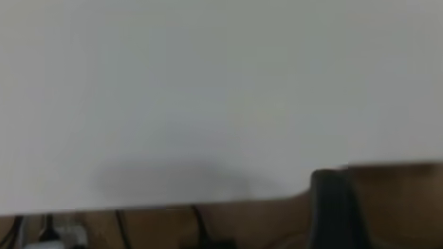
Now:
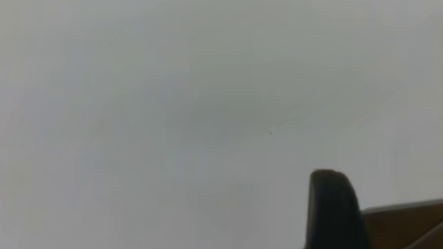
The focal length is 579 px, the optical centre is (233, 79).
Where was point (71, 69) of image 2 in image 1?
[70, 0]
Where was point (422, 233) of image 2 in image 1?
hidden
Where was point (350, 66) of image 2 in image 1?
[358, 26]
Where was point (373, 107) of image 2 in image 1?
[374, 73]
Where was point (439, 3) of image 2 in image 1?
out of view
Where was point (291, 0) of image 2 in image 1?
out of view
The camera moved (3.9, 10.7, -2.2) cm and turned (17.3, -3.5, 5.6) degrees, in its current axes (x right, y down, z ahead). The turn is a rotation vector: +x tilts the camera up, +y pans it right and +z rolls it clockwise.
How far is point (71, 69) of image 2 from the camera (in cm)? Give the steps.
In image 1: (70, 0)
Lens distortion: small
With the camera's turn undone = (70, 0) rotated by (-17.3, 3.5, -5.6) degrees = (108, 190)
Shift in y = 190 - 69 = 121 px
Pixels from centre = 190 - 79 = 111 px
Depth = (focal length * move down - pixels from centre * move ahead) / shift = (579 * 10.7 - 111 * (-2.2)) / 121 = (6195.3 - (-244.2)) / 121 = 6439.5 / 121 = 53.2 cm
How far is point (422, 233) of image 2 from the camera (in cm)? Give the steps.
In image 1: hidden, so can't triangulate
Depth by eye ~ 122.3 cm
